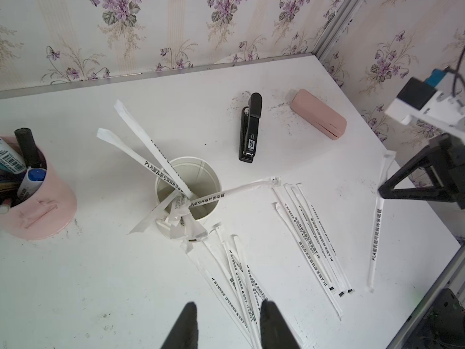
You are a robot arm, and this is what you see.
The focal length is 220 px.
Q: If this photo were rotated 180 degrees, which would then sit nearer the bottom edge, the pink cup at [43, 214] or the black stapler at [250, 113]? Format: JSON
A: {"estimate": "the black stapler"}
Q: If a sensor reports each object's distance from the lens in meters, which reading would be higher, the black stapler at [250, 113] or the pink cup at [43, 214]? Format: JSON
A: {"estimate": "the black stapler"}
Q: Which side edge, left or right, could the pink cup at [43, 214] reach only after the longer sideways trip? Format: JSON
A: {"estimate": "right"}
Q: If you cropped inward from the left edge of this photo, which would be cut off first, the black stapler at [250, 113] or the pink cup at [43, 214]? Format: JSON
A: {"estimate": "the pink cup"}
